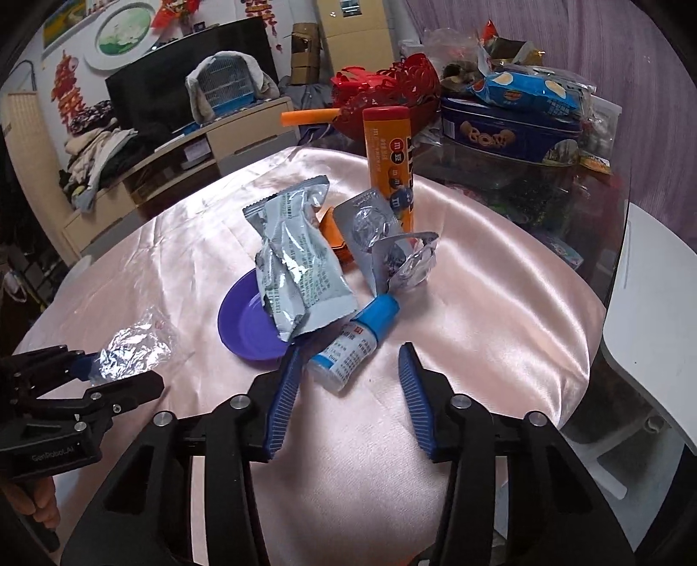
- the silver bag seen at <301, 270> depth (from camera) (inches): 5.4
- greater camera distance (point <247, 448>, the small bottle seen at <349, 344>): small bottle seen at <349, 344>
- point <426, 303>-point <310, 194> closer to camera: point <426, 303>
